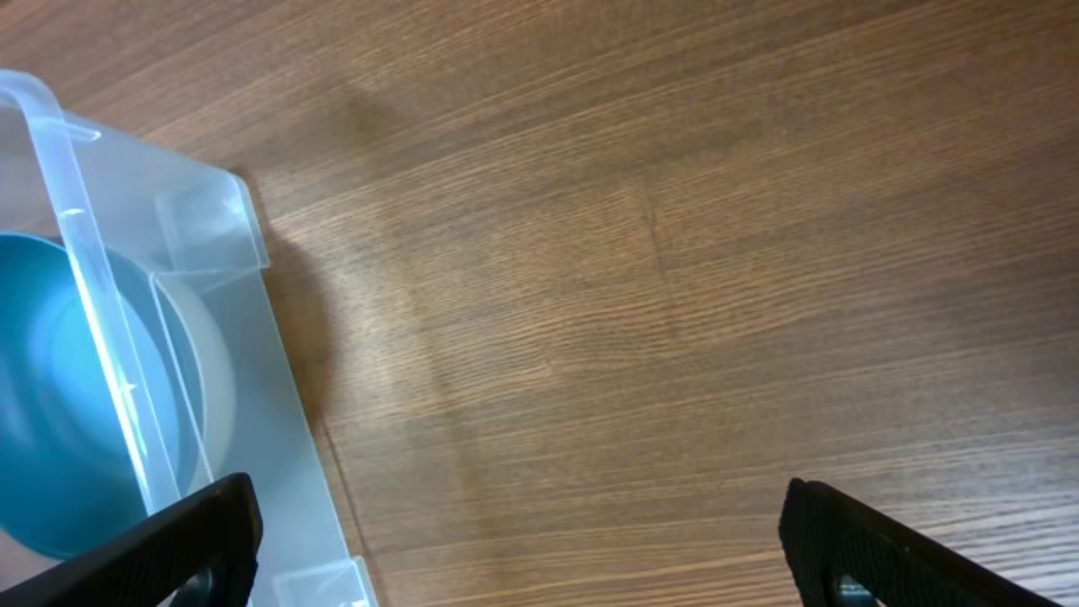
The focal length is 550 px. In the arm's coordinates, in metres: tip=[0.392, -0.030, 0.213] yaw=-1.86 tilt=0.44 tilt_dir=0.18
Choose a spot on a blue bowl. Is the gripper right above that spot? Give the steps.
Blue bowl: pixel (69, 483)
Spot straight below the gripper: (617, 348)
Gap right in the picture ≈ -0.366 m
Gap up in the picture ≈ -0.100 m
Picture right, in the arm's axes = (cos(yaw), sin(yaw)) = (cos(-1.86), sin(-1.86)) = (-0.285, -0.958)
Picture up, in the arm's axes = (-sin(yaw), cos(yaw)) = (0.958, -0.285)
Move = gap right * picture right + gap up * picture up = -0.366 * (-0.285, -0.958) + (-0.100) * (0.958, -0.285) = (0.009, 0.379) m
New position = tip + move = (0.392, -0.030) + (0.009, 0.379) = (0.401, 0.349) m
Length of the move = sqrt(0.009^2 + 0.379^2) = 0.379 m
Lined up (within 0.02 m)? 0.379 >= 0.02, so no
